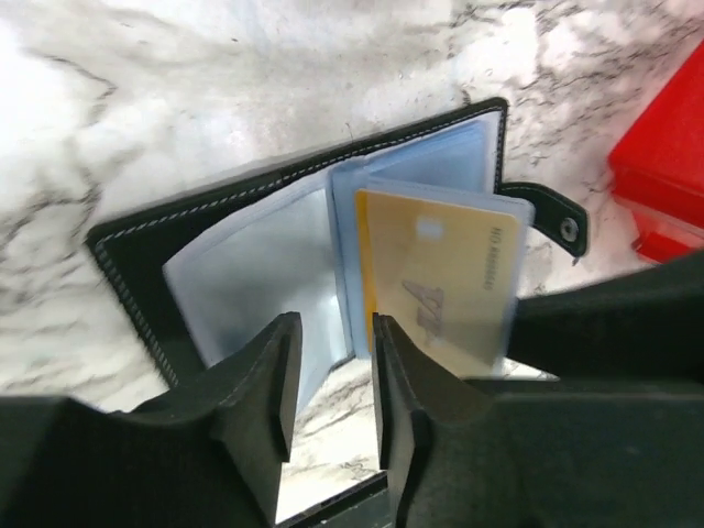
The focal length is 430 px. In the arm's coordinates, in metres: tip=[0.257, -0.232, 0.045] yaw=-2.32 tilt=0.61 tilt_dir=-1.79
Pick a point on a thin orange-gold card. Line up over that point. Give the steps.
Thin orange-gold card: pixel (438, 263)
Going straight down, the gripper lands at: (308, 291)
Offset right in the picture: about 0.035 m
Offset up in the picture: about 0.018 m
Picture right, in the arm's axes = (cos(yaw), sin(yaw)) = (cos(-2.32), sin(-2.32)) = (-0.681, -0.732)
Picture up, in the arm's axes = (-sin(yaw), cos(yaw)) = (0.732, -0.681)
Move = offset right * picture right + offset up * picture up = 0.035 * (-0.681, -0.732) + 0.018 * (0.732, -0.681) = (-0.011, -0.038) m
Target = tip + move = (0.257, -0.232) + (-0.011, -0.038) = (0.246, -0.270) m
Length of the move = sqrt((-0.011)^2 + (-0.038)^2) = 0.040 m
Lined up before the move (within 0.02 m)? 0.040 >= 0.02, so no
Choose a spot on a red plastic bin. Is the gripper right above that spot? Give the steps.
Red plastic bin: pixel (656, 162)
Going straight down, the gripper lands at: (308, 291)
Offset right in the picture: about 0.188 m
Offset up in the picture: about 0.023 m
Picture right, in the arm's axes = (cos(yaw), sin(yaw)) = (cos(-2.32), sin(-2.32)) = (-0.681, -0.732)
Picture up, in the arm's axes = (-sin(yaw), cos(yaw)) = (0.732, -0.681)
Move = offset right * picture right + offset up * picture up = 0.188 * (-0.681, -0.732) + 0.023 * (0.732, -0.681) = (-0.111, -0.153) m
Target = tip + move = (0.257, -0.232) + (-0.111, -0.153) = (0.146, -0.385) m
Length of the move = sqrt((-0.111)^2 + (-0.153)^2) = 0.189 m
Lined up (within 0.02 m)? 0.189 >= 0.02, so no
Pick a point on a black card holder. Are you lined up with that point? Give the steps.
Black card holder: pixel (130, 246)
Going straight down, the gripper lands at: (308, 291)
Offset right in the picture: about -0.054 m
Offset up in the picture: about 0.036 m
Picture right, in the arm's axes = (cos(yaw), sin(yaw)) = (cos(-2.32), sin(-2.32)) = (-0.681, -0.732)
Picture up, in the arm's axes = (-sin(yaw), cos(yaw)) = (0.732, -0.681)
Move = offset right * picture right + offset up * picture up = -0.054 * (-0.681, -0.732) + 0.036 * (0.732, -0.681) = (0.063, 0.015) m
Target = tip + move = (0.257, -0.232) + (0.063, 0.015) = (0.320, -0.217) m
Length of the move = sqrt(0.063^2 + 0.015^2) = 0.065 m
Lined up (within 0.02 m)? 0.065 >= 0.02, so no
